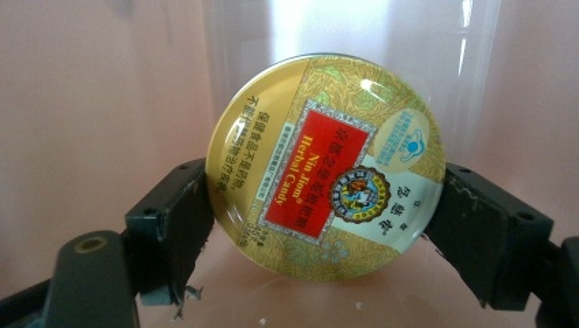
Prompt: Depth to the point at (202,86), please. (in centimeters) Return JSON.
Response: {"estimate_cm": 16.7}

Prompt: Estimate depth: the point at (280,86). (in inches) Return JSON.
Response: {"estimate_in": 3.0}

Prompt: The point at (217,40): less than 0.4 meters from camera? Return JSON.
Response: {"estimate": true}

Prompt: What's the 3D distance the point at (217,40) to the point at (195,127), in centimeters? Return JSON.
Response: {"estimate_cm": 5.1}

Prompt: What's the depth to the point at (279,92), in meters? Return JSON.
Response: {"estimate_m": 0.076}

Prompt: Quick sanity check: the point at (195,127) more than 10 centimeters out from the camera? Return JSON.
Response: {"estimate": true}

